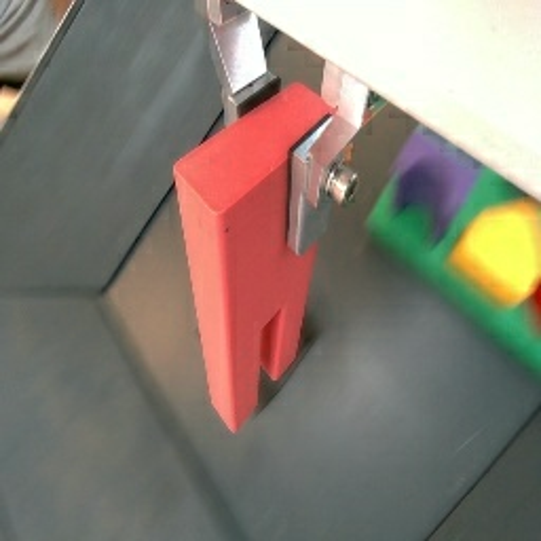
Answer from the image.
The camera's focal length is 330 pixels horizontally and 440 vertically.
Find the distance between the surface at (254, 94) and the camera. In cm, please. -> 12.9
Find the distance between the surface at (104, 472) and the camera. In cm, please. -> 43.1
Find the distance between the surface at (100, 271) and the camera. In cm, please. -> 53.9
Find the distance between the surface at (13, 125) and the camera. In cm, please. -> 45.5
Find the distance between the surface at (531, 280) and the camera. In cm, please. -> 28.6
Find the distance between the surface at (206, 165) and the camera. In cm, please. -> 11.5
